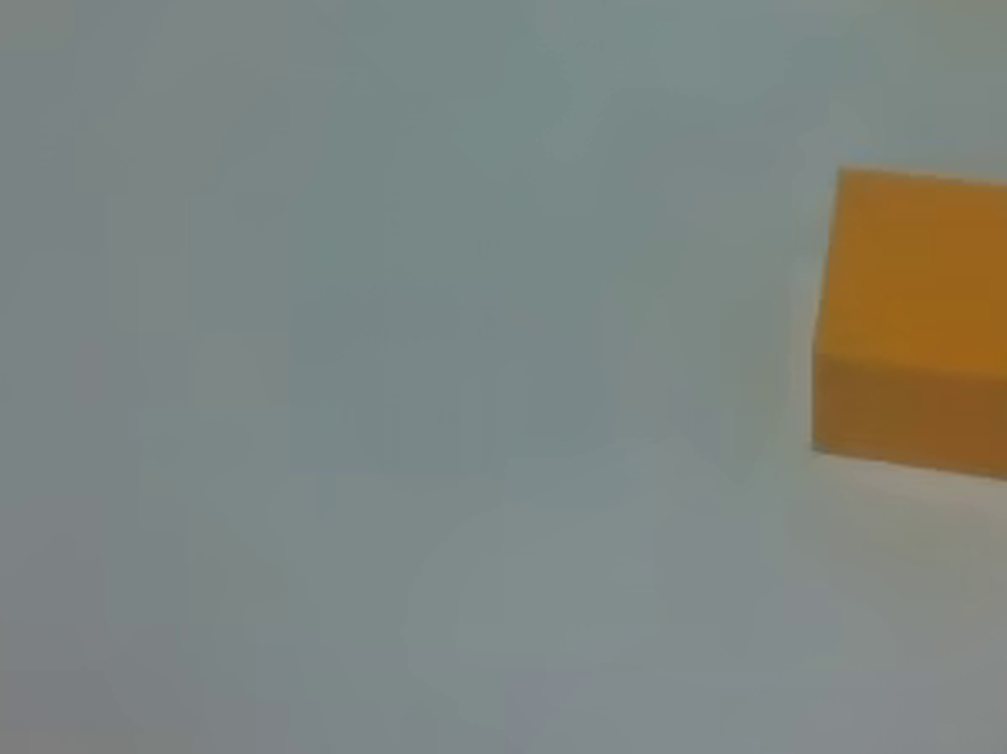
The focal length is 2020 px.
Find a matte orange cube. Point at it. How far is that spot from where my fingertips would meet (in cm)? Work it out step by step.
Where the fingertips would meet: at (578, 671), depth ~ 12.0 cm
Matte orange cube: at (944, 270), depth ~ 34.9 cm
Forward = object depth - fingertip depth = 34.9 - 12.0 = 22.9 cm
Right of the fingertips ~ 7.2 cm
Down from the fingertips ~ -1.0 cm
Total distance = sqrt(forward**2 + right**2 + down**2) = sqrt(22.9**2 + 7.2**2 + (-1.0)**2) = 24.0 cm
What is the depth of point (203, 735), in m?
0.348
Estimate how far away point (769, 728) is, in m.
0.340
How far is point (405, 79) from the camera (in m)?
0.433
